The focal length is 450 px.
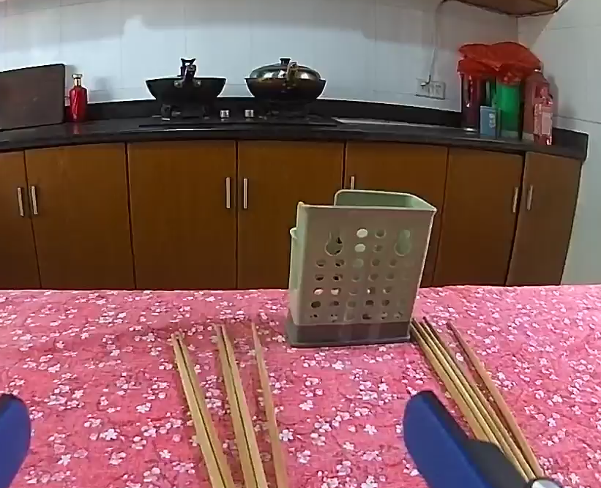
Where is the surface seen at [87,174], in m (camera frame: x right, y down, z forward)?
(-0.681, -0.236, 1.332)

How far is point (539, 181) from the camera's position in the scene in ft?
5.371

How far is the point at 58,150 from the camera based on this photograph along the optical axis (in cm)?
128.7

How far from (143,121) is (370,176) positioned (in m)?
0.825

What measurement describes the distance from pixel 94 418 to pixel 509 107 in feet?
6.773

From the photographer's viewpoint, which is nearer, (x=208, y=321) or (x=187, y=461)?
(x=187, y=461)

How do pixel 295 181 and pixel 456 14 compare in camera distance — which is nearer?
pixel 295 181

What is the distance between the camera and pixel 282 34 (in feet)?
5.938

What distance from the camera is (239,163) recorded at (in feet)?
4.664

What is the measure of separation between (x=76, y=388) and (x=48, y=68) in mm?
1802

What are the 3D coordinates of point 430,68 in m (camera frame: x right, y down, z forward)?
(0.638, -0.827, 1.968)

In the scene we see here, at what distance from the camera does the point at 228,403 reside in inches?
12.54

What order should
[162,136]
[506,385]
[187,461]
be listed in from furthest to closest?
[162,136], [506,385], [187,461]

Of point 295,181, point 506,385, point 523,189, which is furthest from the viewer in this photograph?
point 523,189

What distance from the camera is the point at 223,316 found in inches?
17.59

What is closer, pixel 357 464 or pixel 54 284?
pixel 357 464

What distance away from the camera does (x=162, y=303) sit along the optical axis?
18.33 inches

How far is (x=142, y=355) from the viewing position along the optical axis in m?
0.366

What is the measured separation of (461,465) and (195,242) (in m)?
1.443

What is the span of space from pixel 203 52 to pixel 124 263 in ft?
3.169

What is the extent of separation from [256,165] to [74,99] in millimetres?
892

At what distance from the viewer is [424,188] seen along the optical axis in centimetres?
156.3

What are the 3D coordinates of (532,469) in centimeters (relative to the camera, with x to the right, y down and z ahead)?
(17.2, 15.2, 25.9)
